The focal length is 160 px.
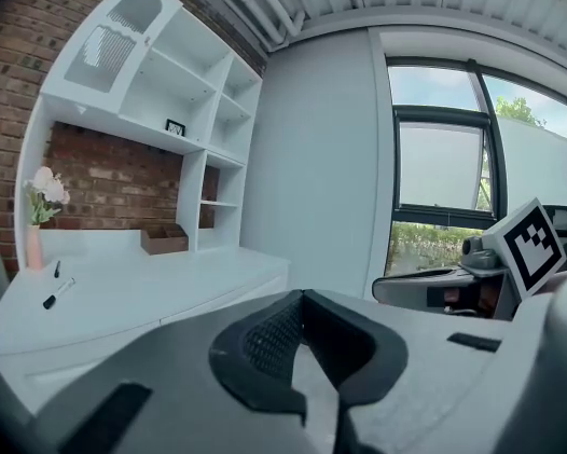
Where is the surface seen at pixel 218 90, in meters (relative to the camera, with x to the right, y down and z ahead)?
(-0.360, -0.704, 0.662)

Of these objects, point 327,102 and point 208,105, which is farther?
point 327,102

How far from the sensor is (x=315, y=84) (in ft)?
3.345

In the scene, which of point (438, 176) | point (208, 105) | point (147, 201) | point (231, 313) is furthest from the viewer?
point (438, 176)

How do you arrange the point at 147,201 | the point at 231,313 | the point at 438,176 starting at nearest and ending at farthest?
the point at 231,313 < the point at 147,201 < the point at 438,176

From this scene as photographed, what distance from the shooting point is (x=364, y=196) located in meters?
0.915

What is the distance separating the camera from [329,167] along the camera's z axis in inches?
39.54

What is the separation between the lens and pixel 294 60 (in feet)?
3.634

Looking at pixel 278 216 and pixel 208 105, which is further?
pixel 278 216

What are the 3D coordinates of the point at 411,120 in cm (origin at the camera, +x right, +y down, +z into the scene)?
(107.7, -89.8, 96.7)

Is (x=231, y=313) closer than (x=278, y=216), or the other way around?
(x=231, y=313)

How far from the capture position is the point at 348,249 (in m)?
0.975

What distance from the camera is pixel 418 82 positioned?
853 millimetres

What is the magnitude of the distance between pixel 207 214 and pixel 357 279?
43.57 inches

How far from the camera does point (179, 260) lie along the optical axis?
640mm

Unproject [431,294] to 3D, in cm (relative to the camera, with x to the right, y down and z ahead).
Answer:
(12.7, 6.3, 10.6)

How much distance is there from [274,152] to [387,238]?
3.351 ft

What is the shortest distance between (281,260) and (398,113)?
1.472 m

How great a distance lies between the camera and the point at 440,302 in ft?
0.321

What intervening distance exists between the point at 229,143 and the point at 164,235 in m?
0.703

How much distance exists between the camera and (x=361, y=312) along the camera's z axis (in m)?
0.074

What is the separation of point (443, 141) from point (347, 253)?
124.6 centimetres

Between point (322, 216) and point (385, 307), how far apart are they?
39.09 inches
